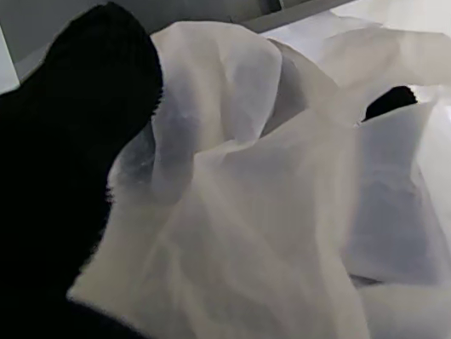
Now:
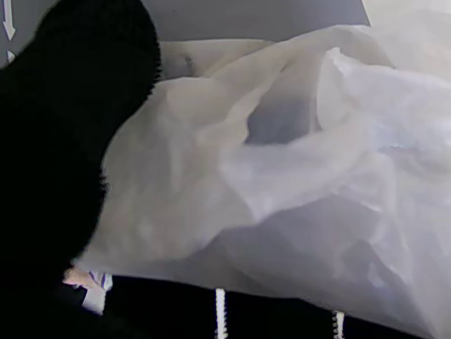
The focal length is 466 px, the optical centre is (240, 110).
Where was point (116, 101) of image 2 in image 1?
on the gripper
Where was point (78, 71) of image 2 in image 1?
on the gripper
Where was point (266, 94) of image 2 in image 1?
moved
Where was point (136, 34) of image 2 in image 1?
on the gripper
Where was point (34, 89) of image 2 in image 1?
on the gripper
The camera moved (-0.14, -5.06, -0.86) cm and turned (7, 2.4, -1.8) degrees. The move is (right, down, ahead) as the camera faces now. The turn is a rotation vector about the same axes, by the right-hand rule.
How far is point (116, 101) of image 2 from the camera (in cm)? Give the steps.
Match in image 1: it moves with the camera, so can't triangulate
Estimated depth: about 7.7 cm
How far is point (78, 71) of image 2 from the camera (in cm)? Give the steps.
Match in image 1: it moves with the camera, so can't triangulate
Estimated depth: about 7.3 cm
